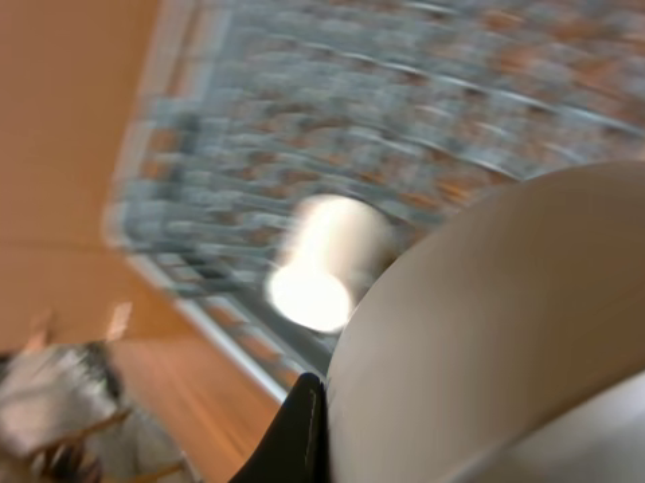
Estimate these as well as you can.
farthest of pixel x=311, y=336 and pixel x=311, y=252: pixel x=311, y=336
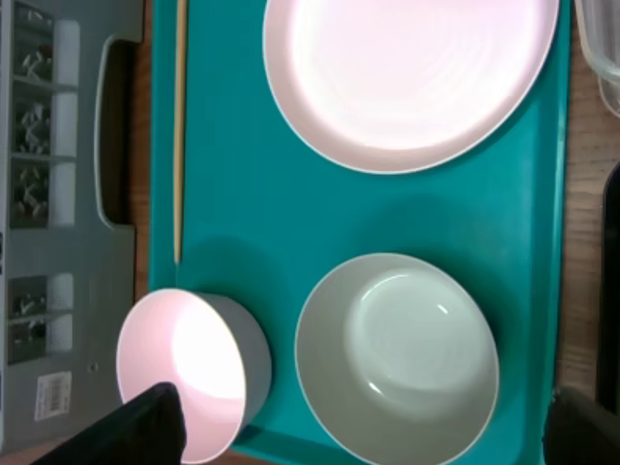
farthest of pixel x=83, y=288 and pixel x=310, y=129: pixel x=83, y=288
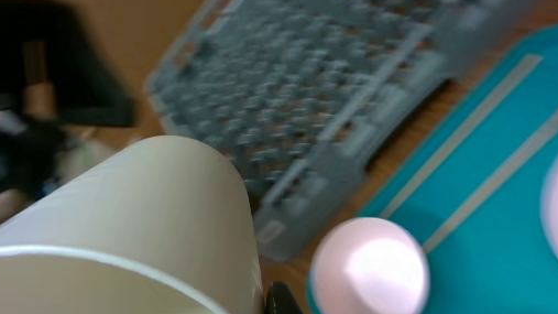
farthest of pixel x=365, y=186 and pixel x=35, y=73: pixel x=365, y=186
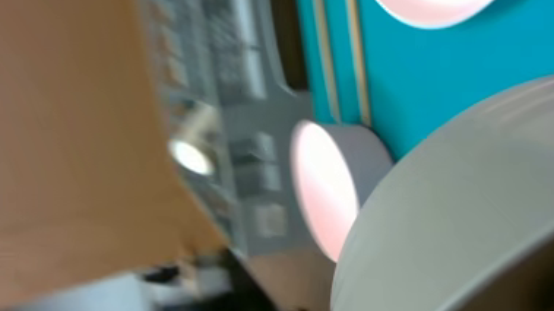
farthest of pixel x=303, y=238 and pixel x=407, y=143: pixel x=303, y=238
